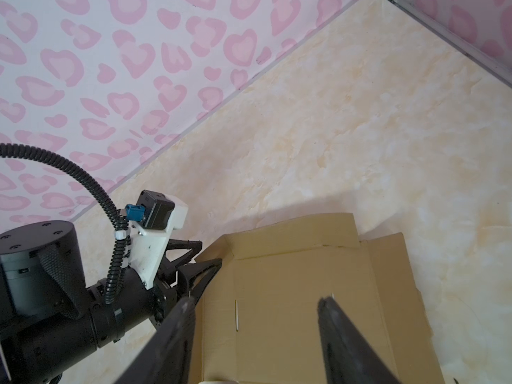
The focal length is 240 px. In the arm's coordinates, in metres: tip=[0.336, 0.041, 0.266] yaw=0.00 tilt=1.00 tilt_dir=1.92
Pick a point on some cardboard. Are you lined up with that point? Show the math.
Cardboard: pixel (292, 262)
Where the gripper would land if it went straight down: (348, 299)
Error right in the image ≈ -0.070 m
Error up in the image ≈ 0.046 m
Image right, in the arm's axes = (cos(yaw), sin(yaw)) = (cos(0.00), sin(0.00)) = (1.000, 0.000)
Image up, in the arm's axes = (-sin(yaw), cos(yaw)) = (0.000, 1.000)
Move = error right * image right + error up * image up = -0.070 * (1.000, 0.000) + 0.046 * (0.000, 1.000) = (-0.070, 0.046) m
New position = tip + move = (0.336, 0.041) + (-0.070, 0.046) = (0.266, 0.087) m
Length of the move = sqrt((-0.070)^2 + 0.046^2) = 0.084 m
Lined up (within 0.02 m)? 0.084 >= 0.02, so no
